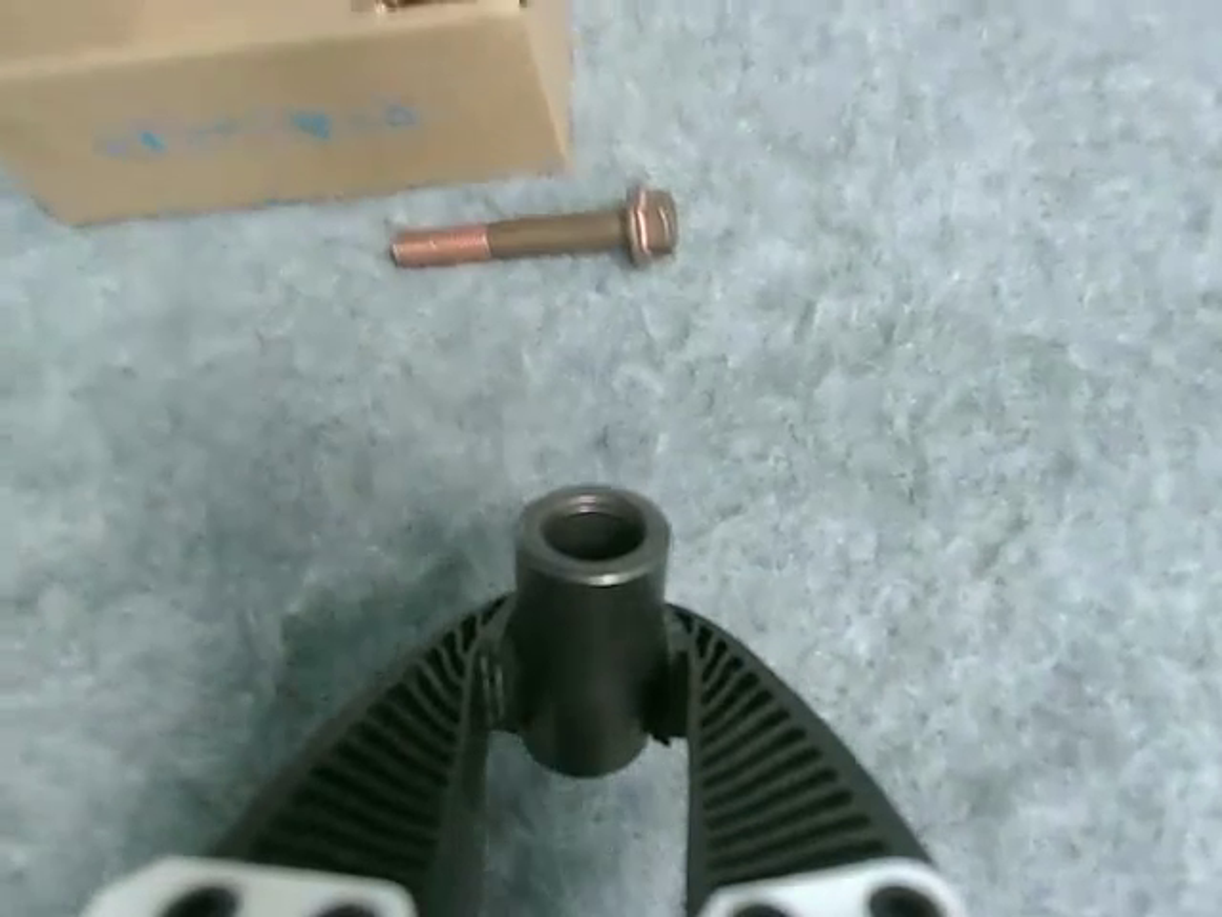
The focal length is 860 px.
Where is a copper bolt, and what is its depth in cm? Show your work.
Position in the image: (537, 234)
Edges: (428, 227), (676, 225)
Apparent span = √((676 - 428)² + (227 - 225)²) = 248 px
Real span ≈ 6.7 cm
Distance = focal length × real span / apparent span = 860 × 6.7 / 248 = 23.2 cm
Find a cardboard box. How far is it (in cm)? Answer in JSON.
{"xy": [289, 134], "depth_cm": 22.2}
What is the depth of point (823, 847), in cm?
8.1
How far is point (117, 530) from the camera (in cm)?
20.8
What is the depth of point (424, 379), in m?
0.21
